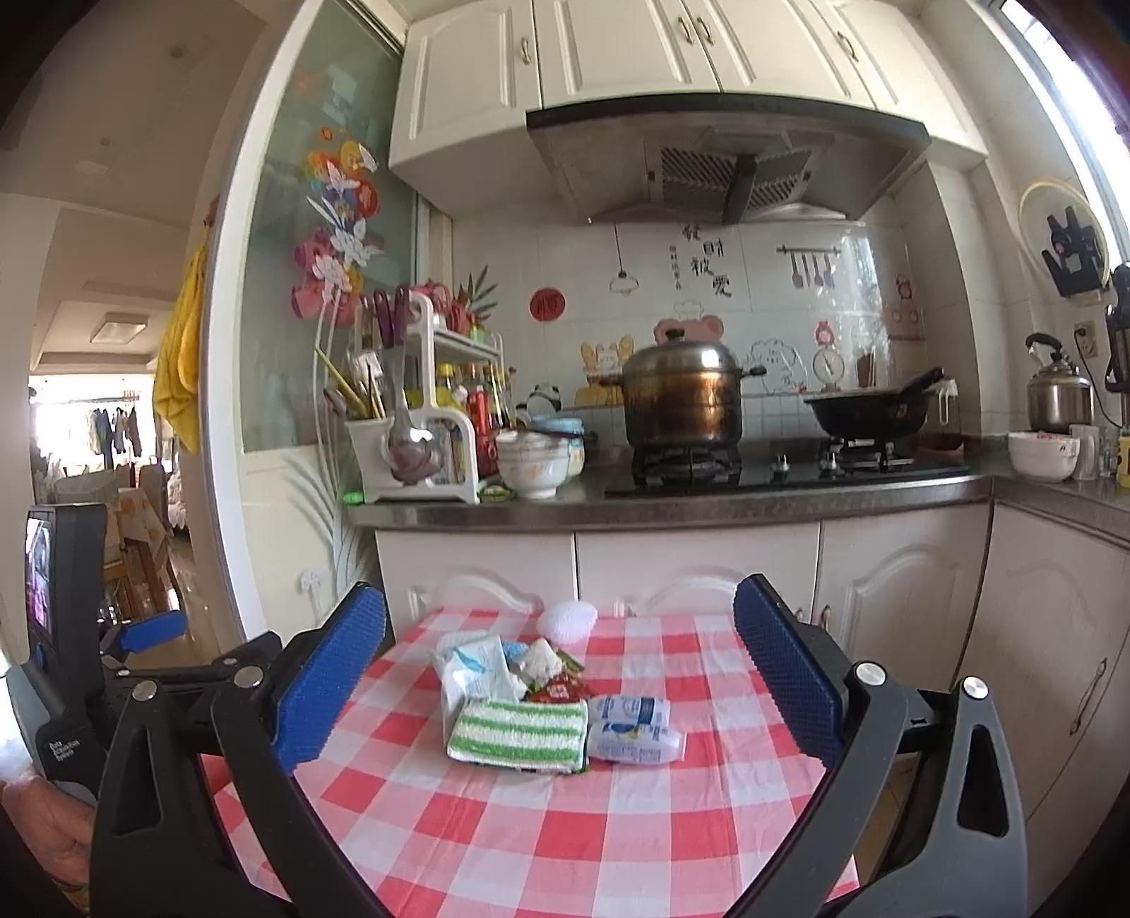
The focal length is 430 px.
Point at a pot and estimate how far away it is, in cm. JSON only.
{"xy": [680, 387], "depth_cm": 78.1}
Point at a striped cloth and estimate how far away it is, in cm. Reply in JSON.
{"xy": [508, 734], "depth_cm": 35.3}
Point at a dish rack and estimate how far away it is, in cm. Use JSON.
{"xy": [425, 323], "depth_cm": 71.2}
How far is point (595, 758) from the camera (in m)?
0.363
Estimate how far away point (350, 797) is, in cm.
29.1
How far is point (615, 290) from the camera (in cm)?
114.1
